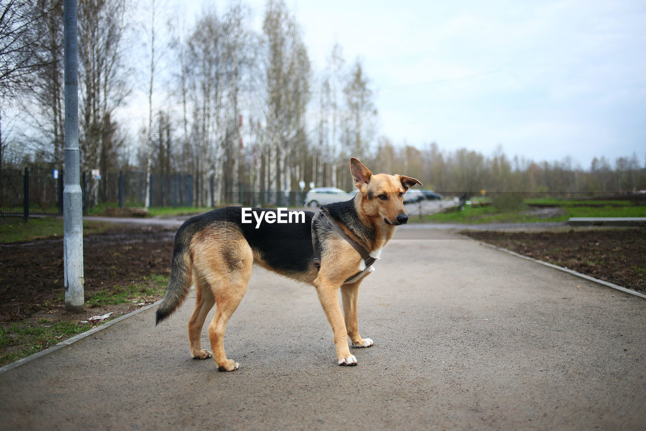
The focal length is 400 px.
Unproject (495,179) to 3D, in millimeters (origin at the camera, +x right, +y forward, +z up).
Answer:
(15395, 36031, 3246)

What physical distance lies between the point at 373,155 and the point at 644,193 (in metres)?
35.4

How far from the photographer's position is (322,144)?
48.1 metres

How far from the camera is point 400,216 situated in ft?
12.5

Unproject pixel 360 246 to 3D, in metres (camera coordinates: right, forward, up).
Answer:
(0.38, 4.05, -0.31)

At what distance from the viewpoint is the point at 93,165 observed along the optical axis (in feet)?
76.9

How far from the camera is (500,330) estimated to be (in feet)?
15.9

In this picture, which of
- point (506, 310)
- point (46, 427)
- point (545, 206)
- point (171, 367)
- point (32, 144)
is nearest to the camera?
point (46, 427)

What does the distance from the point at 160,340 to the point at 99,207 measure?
23.1m

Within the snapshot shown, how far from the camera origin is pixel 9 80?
29.1 ft

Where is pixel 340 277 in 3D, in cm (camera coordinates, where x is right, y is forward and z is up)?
(18, 394, -60)

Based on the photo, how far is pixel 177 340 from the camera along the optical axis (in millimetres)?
4605

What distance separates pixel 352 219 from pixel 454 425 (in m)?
2.10

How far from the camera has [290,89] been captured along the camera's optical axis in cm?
3634

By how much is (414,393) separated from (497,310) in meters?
3.10

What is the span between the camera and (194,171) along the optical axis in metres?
40.0

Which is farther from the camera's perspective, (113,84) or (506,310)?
(113,84)

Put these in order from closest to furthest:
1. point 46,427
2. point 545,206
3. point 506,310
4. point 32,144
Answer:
point 46,427
point 506,310
point 32,144
point 545,206

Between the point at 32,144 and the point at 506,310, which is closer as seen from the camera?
the point at 506,310

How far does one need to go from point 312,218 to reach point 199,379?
187 centimetres

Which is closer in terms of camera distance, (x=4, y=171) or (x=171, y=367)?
(x=171, y=367)

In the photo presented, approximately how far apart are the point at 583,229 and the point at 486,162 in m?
41.4

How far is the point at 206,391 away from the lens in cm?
323
